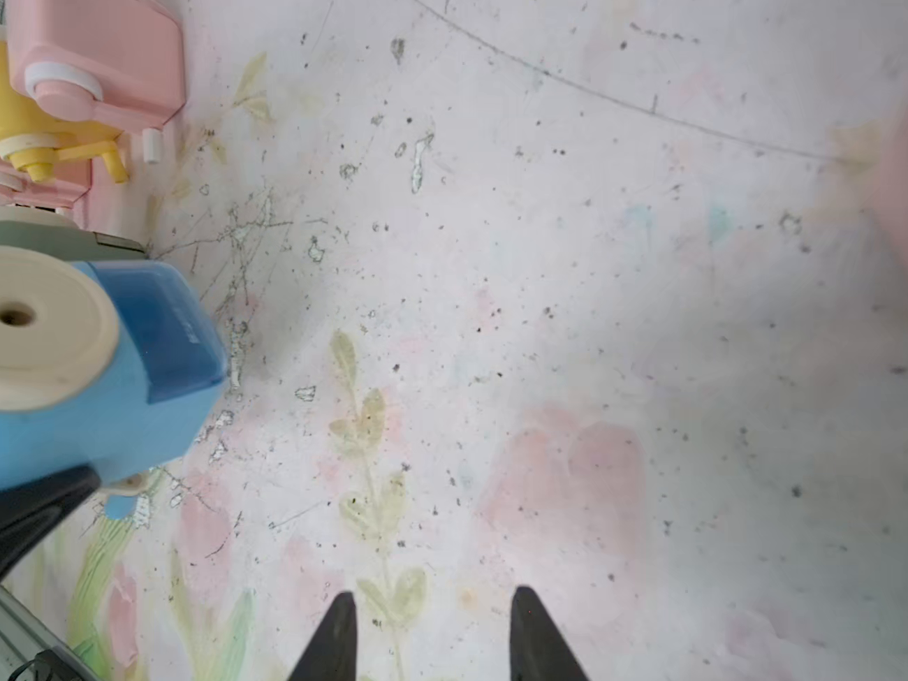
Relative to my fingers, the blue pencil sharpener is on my left.
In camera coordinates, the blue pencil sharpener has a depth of 12.5 centimeters.
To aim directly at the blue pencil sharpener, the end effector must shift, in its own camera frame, up.
